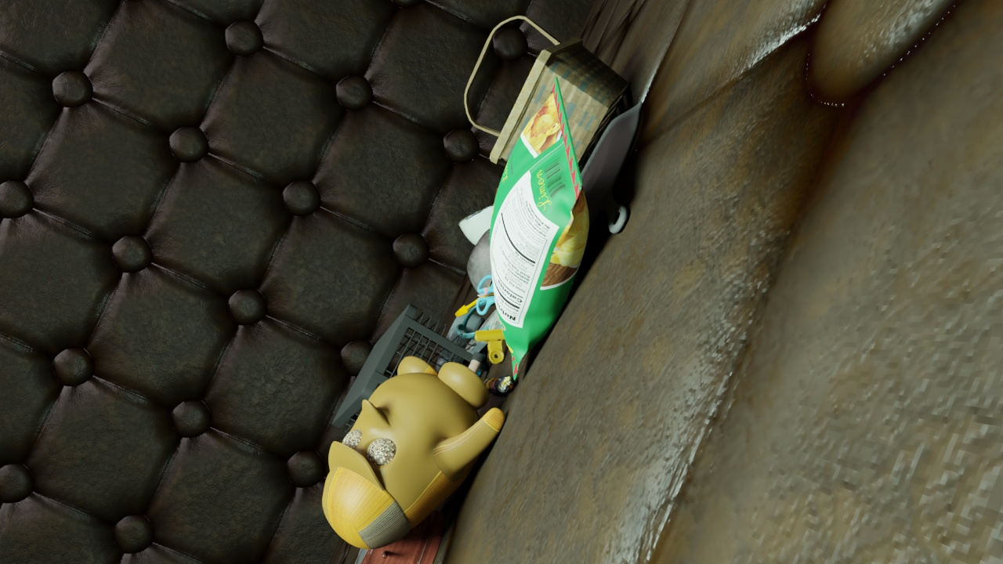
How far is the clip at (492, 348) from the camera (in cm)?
96.9
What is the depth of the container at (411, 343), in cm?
109.0
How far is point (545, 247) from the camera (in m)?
0.705
